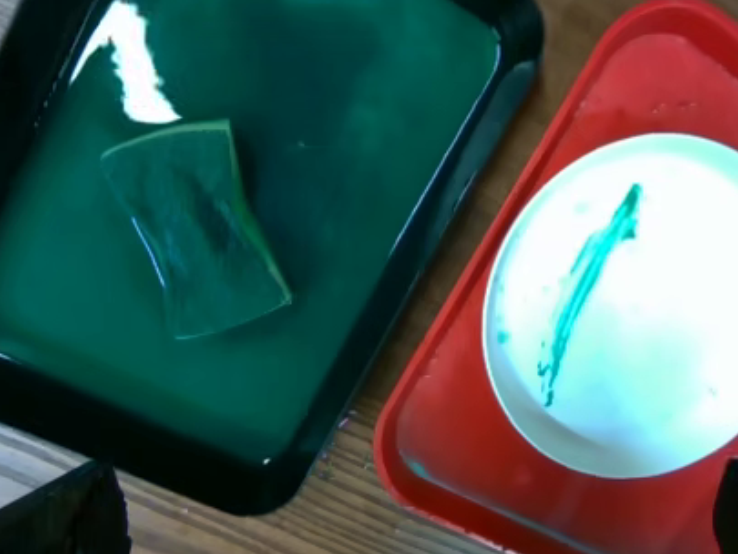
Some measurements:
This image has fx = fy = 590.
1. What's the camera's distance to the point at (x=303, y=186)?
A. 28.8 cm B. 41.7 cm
A. 28.8 cm
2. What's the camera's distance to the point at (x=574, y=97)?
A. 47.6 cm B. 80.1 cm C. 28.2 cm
C. 28.2 cm
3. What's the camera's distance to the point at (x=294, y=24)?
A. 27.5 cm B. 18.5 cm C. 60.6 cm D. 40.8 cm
A. 27.5 cm
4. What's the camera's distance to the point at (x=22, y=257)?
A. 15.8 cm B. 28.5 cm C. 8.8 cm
B. 28.5 cm
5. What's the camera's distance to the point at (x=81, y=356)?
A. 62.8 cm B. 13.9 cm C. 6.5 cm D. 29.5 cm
D. 29.5 cm
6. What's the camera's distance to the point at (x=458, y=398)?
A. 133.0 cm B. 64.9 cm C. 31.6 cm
C. 31.6 cm
